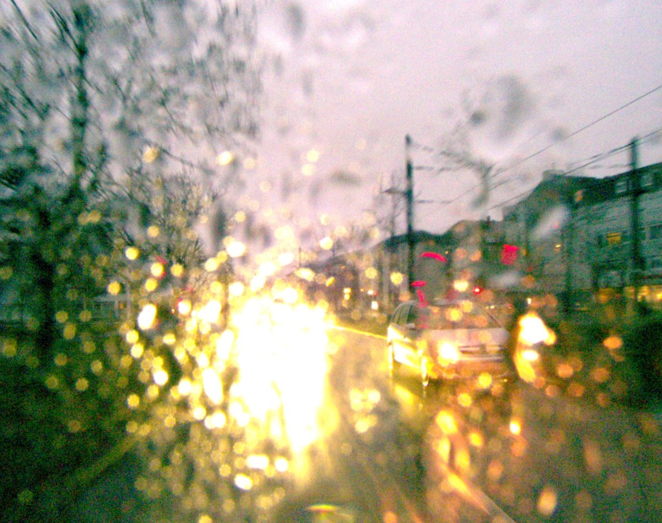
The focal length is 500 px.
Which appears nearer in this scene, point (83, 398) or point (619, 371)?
point (83, 398)

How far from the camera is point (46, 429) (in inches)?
243

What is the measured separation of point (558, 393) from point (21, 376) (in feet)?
37.2

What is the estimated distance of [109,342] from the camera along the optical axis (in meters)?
22.6

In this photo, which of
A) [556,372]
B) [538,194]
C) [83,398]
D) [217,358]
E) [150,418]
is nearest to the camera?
[150,418]

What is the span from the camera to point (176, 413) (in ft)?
26.0

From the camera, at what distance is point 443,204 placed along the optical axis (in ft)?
71.8

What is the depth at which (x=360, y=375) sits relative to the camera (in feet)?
37.9

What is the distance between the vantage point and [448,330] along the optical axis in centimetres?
972

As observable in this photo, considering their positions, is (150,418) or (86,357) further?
(86,357)

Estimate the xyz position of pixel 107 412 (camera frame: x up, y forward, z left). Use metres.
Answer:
(-2.33, 7.33, 3.47)

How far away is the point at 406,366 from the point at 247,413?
12.7 ft

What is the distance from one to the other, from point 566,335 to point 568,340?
286 cm

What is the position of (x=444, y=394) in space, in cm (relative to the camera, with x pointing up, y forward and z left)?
(-249, 939, -208)

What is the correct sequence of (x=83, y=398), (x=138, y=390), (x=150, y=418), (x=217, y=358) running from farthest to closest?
(x=217, y=358), (x=138, y=390), (x=83, y=398), (x=150, y=418)

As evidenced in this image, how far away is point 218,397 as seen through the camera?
363 inches

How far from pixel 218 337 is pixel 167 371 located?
13.7 meters

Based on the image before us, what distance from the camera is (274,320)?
790 inches

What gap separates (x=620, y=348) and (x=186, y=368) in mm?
12538

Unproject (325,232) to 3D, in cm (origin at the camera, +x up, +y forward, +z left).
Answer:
(248, 4489, 68)

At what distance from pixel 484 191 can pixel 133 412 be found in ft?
37.9

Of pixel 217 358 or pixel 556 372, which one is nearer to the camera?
pixel 556 372

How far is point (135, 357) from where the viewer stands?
15904mm
